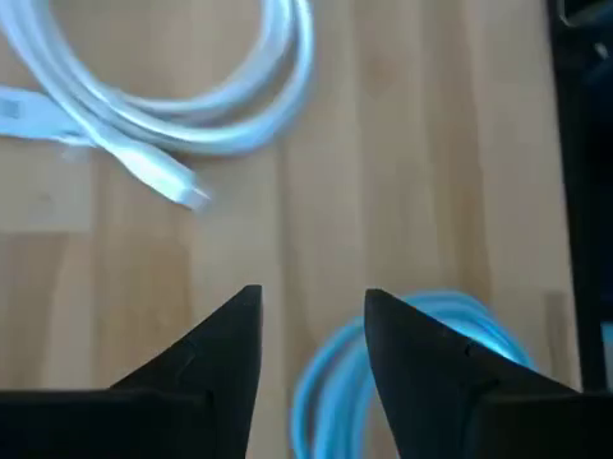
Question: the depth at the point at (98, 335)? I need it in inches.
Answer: 6.9 in

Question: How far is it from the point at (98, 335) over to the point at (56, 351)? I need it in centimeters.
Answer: 1.8 cm

